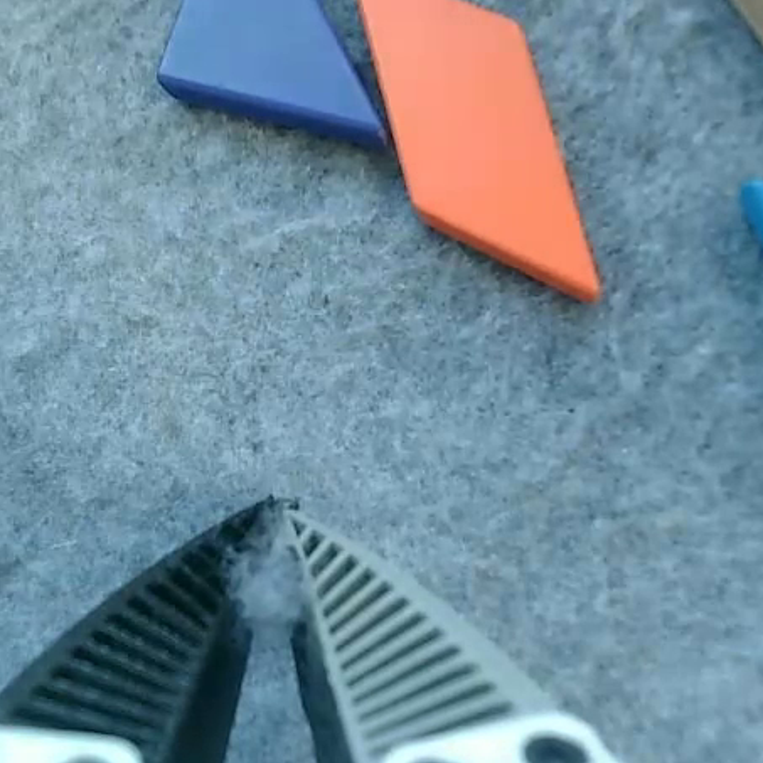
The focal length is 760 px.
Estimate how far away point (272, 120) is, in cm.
14.4
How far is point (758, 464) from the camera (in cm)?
12.0
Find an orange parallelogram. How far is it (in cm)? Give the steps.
Position in the image: (469, 117)
Edges: (404, 171), (552, 127)
Size in the image = √((552 - 404)² + (171 - 127)²) = 154 px
Physical size ≈ 2.5 cm
Depth = focal length · physical size / size in the image = 760 · 2.5 / 154 = 12.3 cm
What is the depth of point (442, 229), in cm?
13.1
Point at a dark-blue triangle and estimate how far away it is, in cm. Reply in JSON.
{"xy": [260, 58], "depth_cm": 13.9}
